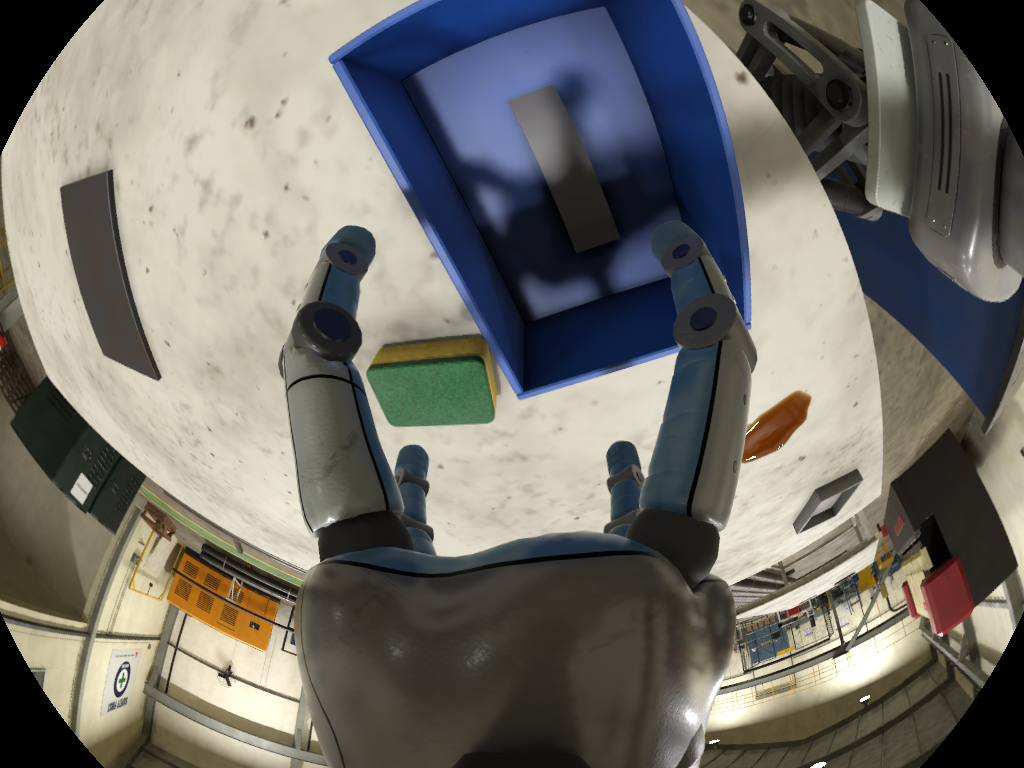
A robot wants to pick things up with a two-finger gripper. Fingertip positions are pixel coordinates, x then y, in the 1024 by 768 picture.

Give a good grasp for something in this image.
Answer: [[541, 220], [620, 195]]

